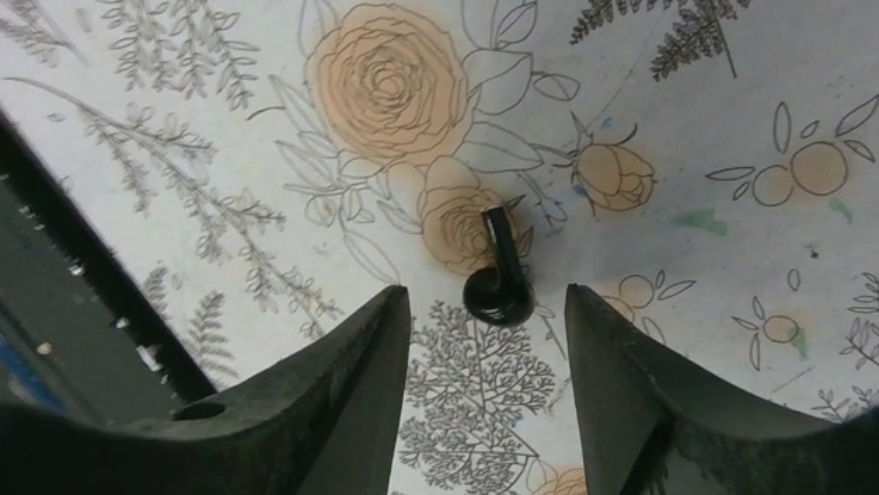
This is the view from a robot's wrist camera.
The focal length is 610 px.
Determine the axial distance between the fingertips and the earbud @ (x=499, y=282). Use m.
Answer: 0.005
